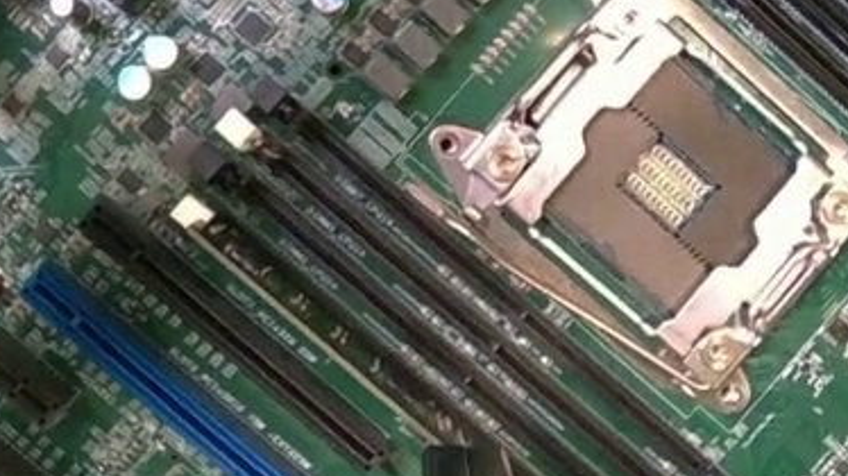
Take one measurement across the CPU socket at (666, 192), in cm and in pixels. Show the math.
Real span ≈ 8.3 cm
Edges: (537, 80), (793, 301)
Apparent span = √((793 - 537)² + (301 - 80)²) = 338 px
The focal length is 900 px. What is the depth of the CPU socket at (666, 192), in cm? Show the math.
Distance = focal length · real span / apparent span = 900 · 8.3 / 338 = 22.1 cm
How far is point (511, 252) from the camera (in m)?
0.22
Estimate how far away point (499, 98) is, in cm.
22.0
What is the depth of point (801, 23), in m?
0.22
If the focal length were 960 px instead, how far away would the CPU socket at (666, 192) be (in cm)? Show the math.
Distance = focal length · real span / apparent span = 960 · 8.3 / 338 = 23.6 cm
